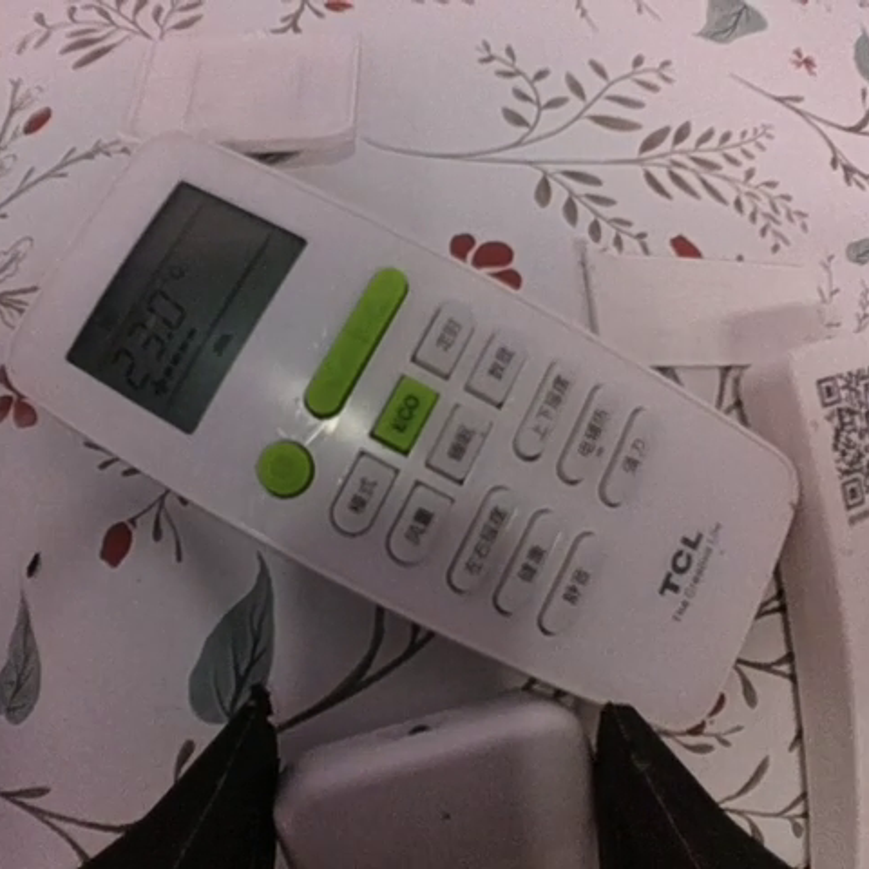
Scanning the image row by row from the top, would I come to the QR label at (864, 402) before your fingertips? Yes
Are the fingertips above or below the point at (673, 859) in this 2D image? Above
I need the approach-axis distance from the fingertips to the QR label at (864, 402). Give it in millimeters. 30 mm
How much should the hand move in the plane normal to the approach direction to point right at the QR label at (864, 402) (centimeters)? Right: 8 cm; up: 5 cm
